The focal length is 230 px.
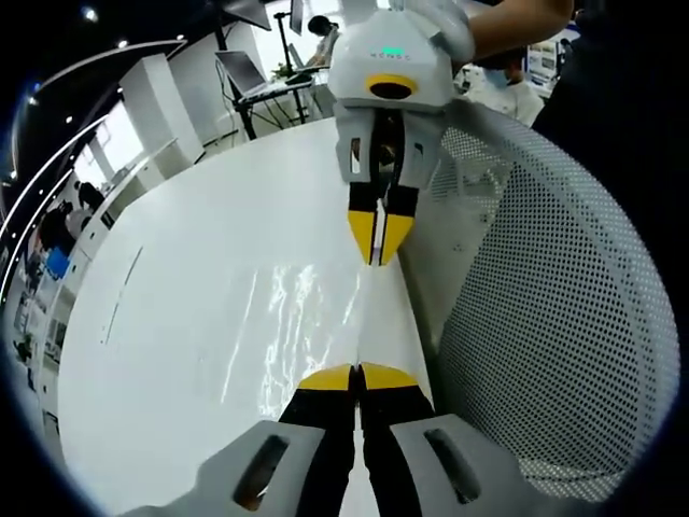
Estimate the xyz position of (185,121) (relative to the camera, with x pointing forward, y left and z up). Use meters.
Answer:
(2.935, 3.206, 2.674)

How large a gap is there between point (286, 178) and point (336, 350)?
349 millimetres

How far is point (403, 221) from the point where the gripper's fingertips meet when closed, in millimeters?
100

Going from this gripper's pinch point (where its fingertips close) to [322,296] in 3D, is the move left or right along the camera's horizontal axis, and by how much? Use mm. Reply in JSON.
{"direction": "left", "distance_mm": 28}

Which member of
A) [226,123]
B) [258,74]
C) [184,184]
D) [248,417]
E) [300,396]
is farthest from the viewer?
[226,123]

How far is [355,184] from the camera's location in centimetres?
16.5

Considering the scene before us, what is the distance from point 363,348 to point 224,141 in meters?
5.09

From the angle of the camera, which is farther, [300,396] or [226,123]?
[226,123]

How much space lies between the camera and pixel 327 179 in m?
0.39

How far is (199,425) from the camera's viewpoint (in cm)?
15.5

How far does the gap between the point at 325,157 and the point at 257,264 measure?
0.28m

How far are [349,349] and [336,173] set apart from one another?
0.31 m

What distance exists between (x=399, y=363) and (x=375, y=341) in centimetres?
3.1

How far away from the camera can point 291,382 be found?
18.5 cm

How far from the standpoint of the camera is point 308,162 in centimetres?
45.1

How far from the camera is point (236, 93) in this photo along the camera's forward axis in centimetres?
66.0

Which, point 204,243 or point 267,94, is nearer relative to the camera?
point 204,243

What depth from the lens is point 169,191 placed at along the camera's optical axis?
600mm

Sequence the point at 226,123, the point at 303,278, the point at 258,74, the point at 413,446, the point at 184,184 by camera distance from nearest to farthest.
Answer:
the point at 413,446 → the point at 303,278 → the point at 184,184 → the point at 258,74 → the point at 226,123

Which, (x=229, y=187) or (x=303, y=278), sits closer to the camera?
(x=303, y=278)

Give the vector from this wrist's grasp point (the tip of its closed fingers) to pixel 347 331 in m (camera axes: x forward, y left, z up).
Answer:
(0.087, 0.001, -0.018)

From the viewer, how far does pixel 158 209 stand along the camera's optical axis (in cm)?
52.0

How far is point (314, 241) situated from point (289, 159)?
0.970 ft

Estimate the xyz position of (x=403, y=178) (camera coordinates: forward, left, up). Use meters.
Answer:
(0.156, -0.038, 0.059)

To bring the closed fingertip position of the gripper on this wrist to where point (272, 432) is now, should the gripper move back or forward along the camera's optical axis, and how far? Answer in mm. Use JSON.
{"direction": "back", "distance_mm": 74}

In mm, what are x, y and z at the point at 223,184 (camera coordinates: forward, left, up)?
(479, 314, 183)

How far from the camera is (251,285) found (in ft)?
0.87
